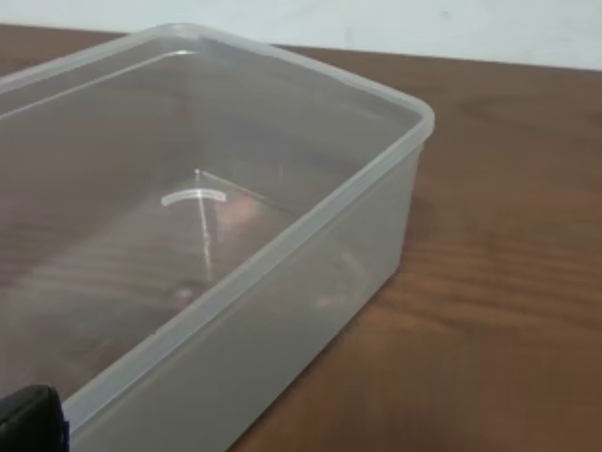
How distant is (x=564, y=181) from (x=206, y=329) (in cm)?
30.6

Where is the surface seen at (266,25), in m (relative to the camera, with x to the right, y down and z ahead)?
(-0.031, -0.187, 0.588)

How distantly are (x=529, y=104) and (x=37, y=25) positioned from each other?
1.551 ft

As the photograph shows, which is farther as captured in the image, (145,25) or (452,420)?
(145,25)

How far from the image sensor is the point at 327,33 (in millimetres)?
579

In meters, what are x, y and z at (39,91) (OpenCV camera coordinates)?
(-0.124, -0.066, 0.322)

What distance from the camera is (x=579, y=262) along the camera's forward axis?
13.69 inches

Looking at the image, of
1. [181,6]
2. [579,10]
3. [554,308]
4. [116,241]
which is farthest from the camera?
[181,6]

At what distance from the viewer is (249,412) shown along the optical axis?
27.1cm

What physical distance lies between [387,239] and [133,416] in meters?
0.153

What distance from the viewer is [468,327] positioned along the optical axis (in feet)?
1.024

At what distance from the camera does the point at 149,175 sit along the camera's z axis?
40.5 centimetres

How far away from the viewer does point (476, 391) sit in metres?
0.283

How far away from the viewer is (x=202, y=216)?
15.43 inches

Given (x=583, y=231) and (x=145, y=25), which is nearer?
(x=583, y=231)

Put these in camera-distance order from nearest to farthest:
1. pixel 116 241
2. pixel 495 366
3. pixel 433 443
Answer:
1. pixel 433 443
2. pixel 495 366
3. pixel 116 241

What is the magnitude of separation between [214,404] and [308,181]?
0.162 m

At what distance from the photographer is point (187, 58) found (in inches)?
14.66

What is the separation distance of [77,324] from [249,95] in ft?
0.487

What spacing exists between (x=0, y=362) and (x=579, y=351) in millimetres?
272

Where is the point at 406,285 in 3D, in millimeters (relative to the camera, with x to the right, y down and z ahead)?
(58, 32, 338)

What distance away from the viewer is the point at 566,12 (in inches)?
20.44

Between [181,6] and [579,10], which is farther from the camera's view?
[181,6]
